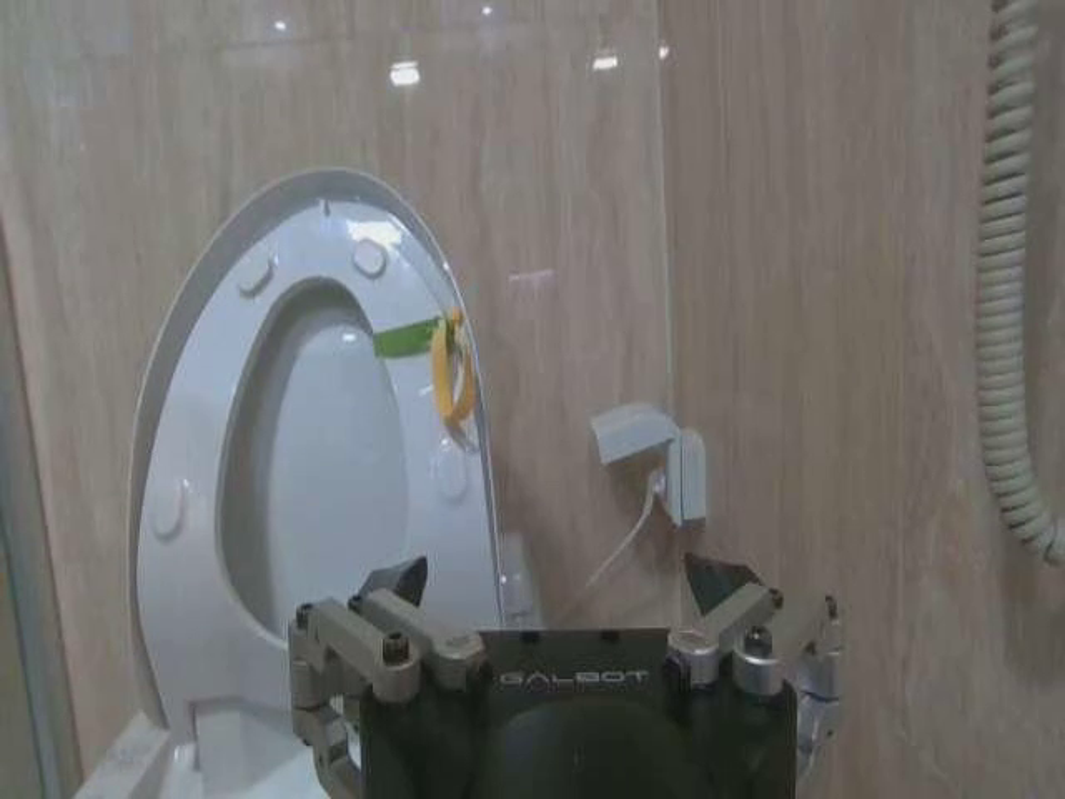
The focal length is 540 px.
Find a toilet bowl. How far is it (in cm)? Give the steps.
Location: (302, 461)
Opposite edges: (132, 471), (494, 526)
Span in pixels = sqrt((494 - 132)^2 + (526 - 471)^2) = 366 px
Actual span ≈ 38.6 cm
Depth = focal length * actual span / span in pixels = 540 * 38.6 / 366 = 57.0 cm
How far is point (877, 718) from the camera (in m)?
0.433
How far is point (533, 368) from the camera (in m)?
0.920
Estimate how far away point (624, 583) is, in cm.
94.0
